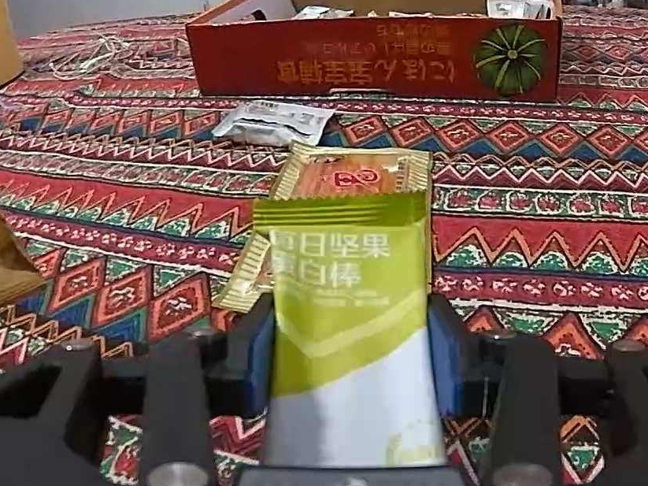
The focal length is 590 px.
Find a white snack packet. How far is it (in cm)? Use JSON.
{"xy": [274, 124], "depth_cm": 42.9}
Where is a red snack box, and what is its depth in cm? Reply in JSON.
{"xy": [248, 46], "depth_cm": 49.8}
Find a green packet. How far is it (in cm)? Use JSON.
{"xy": [353, 384], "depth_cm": 11.9}
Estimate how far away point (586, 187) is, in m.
0.34
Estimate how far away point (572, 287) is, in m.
0.26
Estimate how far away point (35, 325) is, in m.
0.26
